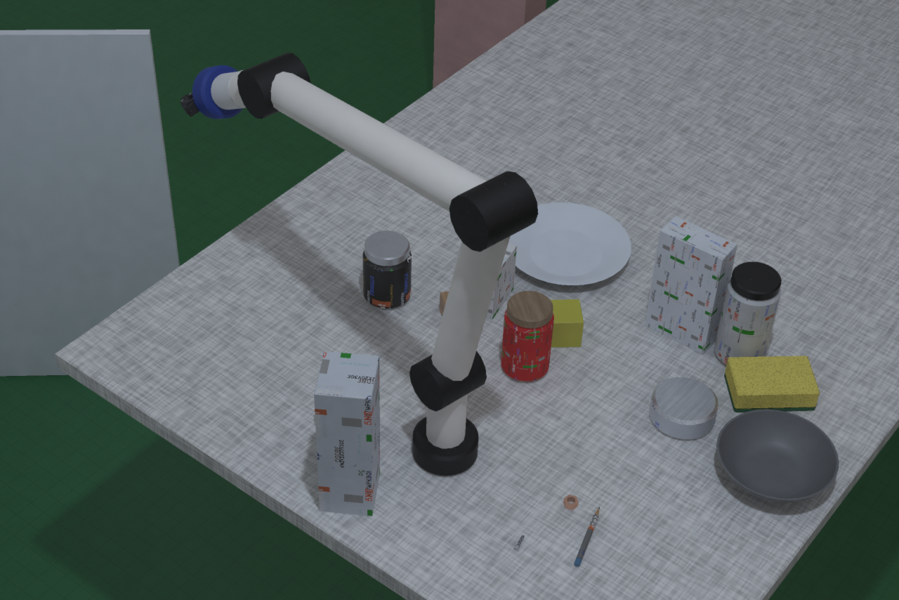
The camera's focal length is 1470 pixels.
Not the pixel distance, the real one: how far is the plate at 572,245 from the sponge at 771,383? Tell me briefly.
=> That's roughly 0.39 m.
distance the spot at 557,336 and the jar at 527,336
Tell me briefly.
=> They're about 0.11 m apart.
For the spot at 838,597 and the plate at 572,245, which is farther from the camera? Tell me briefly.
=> Looks like the spot at 838,597.
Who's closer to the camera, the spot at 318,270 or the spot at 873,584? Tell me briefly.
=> The spot at 318,270, I think.
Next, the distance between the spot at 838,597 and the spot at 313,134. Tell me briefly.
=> Looks like 1.67 m.
